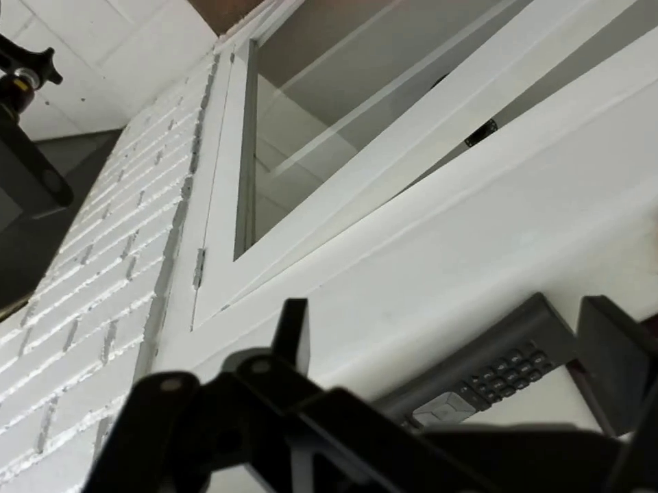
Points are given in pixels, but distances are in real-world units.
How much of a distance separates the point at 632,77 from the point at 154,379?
1.211ft

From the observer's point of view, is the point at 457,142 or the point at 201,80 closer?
the point at 457,142

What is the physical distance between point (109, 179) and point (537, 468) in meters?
1.157

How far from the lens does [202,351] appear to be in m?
0.440

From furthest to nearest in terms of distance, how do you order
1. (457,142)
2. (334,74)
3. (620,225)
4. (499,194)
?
(334,74), (457,142), (499,194), (620,225)

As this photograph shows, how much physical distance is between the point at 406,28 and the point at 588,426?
732mm

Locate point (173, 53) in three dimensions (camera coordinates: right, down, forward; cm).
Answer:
(-42.3, -52.6, 139.4)

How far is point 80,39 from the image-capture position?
135.2 centimetres

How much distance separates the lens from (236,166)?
69.1 centimetres

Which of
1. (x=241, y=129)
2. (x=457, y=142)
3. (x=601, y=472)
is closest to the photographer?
(x=601, y=472)

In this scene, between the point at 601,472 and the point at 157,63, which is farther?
the point at 157,63

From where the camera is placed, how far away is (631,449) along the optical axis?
77 mm

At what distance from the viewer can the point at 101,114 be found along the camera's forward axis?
147.7 centimetres

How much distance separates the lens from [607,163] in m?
0.305

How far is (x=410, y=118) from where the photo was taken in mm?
428

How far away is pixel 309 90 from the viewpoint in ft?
3.114

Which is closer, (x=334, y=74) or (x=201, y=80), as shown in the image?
(x=334, y=74)

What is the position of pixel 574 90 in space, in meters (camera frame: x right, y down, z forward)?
(0.184, -0.117, 0.370)

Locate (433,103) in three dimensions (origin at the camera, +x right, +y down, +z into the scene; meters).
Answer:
(0.087, -0.119, 0.415)

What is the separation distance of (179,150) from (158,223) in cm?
25.3

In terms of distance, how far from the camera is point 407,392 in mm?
321

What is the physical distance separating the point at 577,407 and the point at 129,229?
25.61 inches

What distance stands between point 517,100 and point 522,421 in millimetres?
253
